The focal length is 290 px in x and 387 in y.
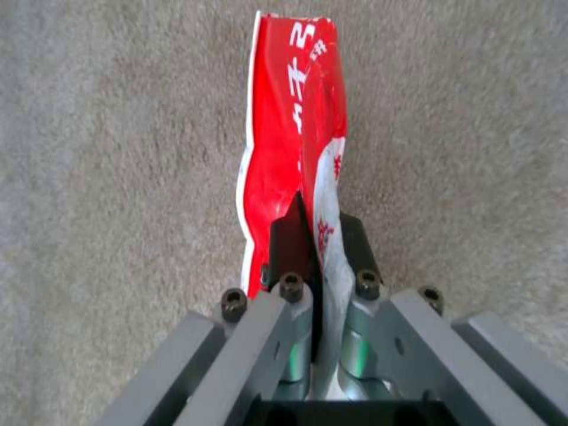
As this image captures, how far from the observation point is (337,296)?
0.093m

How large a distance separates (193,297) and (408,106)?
0.652 ft

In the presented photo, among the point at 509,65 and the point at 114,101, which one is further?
the point at 114,101

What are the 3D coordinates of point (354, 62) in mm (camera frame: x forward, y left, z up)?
(185, -45, 74)

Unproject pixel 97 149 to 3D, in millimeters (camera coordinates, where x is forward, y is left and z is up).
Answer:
(265, 173, 45)

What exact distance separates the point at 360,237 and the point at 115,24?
0.249 m

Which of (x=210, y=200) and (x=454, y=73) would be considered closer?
(x=454, y=73)

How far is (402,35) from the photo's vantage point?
17.4 centimetres

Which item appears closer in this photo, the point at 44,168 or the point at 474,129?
the point at 474,129

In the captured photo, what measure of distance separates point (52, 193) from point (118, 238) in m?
0.090

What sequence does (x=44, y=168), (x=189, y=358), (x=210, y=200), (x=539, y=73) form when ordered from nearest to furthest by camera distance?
(x=189, y=358), (x=539, y=73), (x=210, y=200), (x=44, y=168)

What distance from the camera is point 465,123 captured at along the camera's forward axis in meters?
0.170

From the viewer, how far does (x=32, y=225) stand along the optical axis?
30.6 centimetres

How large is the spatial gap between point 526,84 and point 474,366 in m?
0.154

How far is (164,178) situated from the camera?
0.244 meters

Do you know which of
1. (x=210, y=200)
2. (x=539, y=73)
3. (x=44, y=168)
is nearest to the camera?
(x=539, y=73)

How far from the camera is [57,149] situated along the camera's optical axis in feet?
0.926

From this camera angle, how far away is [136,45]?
23.6 cm

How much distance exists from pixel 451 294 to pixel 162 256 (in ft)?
0.737

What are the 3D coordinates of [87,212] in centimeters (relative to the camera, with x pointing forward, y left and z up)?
(27.8, 19.1, 0.2)

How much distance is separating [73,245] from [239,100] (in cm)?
21.4

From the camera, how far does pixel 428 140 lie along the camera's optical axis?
17.8cm

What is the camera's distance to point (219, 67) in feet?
0.705
